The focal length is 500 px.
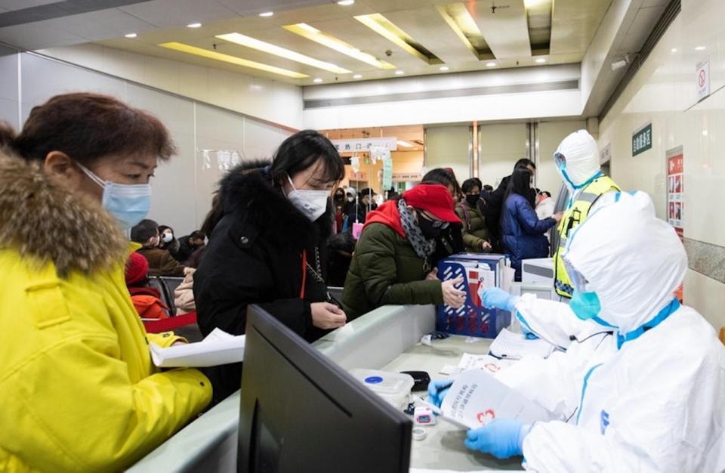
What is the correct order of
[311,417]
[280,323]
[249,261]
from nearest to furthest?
[311,417] → [280,323] → [249,261]

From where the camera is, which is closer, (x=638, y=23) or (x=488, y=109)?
(x=638, y=23)

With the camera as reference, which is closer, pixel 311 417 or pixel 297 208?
pixel 311 417

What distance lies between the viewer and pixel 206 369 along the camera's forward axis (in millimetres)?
1135

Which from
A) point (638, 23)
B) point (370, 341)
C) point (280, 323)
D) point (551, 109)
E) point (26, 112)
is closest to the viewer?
point (280, 323)

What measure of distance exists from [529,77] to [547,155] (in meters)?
1.48

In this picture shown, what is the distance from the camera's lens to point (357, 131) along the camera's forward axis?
10086 millimetres

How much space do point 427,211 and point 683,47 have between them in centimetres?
230

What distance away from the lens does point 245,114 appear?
331 inches

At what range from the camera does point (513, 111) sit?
8.53 meters

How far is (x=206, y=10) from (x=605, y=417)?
4599 millimetres

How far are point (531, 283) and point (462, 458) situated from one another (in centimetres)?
172

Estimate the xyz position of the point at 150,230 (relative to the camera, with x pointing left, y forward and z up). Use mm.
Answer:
(1706, 3988, 46)

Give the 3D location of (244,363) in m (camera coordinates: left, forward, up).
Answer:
(0.19, 0.78, -0.20)

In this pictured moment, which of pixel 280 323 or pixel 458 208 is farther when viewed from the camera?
pixel 458 208

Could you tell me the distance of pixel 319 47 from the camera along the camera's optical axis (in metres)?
7.03

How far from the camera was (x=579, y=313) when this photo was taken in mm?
1267

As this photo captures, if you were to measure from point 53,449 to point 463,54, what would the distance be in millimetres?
7793

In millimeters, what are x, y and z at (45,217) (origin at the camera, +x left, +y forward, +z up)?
(488, 762, 28)

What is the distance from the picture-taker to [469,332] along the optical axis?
7.31 ft

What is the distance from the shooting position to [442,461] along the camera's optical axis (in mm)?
1187

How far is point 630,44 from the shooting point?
16.0 ft

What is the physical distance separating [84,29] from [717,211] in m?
5.36
